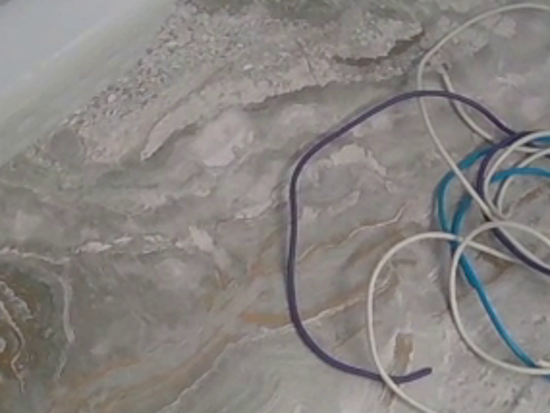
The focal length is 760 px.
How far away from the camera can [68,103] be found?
219 mm

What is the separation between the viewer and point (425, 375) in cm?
22.8

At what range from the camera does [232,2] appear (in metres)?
0.278

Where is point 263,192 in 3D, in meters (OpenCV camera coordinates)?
(-0.004, -0.004, 0.246)

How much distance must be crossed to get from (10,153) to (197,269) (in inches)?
2.50

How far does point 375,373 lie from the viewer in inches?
8.87

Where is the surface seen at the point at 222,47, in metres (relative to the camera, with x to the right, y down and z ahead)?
(-0.018, -0.055, 0.268)

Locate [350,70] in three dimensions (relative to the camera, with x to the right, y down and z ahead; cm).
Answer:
(2.7, -4.8, 27.5)

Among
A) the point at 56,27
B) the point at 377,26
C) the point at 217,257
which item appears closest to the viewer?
the point at 56,27

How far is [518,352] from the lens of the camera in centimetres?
23.5

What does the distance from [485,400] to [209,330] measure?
8.7 cm

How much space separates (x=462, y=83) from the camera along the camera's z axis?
0.283 meters

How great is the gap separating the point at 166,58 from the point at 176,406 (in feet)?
0.388

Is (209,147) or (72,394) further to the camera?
(209,147)

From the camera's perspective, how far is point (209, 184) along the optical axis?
0.797ft

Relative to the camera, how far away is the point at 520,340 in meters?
0.240

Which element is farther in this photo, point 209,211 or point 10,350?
point 209,211

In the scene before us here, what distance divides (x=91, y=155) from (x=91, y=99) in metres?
0.020

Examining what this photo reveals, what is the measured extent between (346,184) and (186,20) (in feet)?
0.267

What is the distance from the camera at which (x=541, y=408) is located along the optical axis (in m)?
0.231

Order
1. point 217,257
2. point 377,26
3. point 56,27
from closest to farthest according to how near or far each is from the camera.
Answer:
point 56,27
point 217,257
point 377,26

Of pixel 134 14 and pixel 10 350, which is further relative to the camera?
pixel 10 350

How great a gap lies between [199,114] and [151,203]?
3.7 cm
